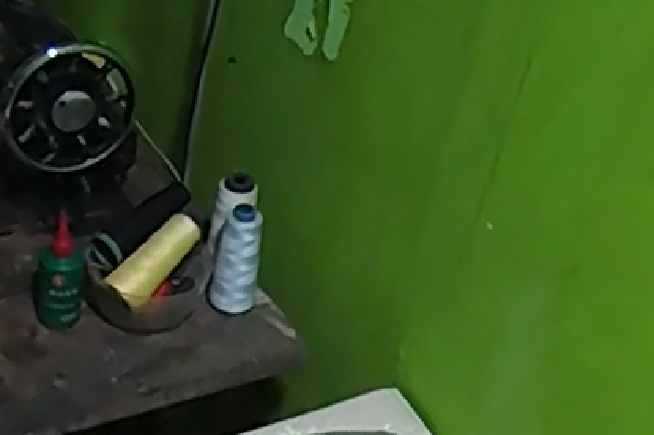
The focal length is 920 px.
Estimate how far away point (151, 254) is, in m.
0.873
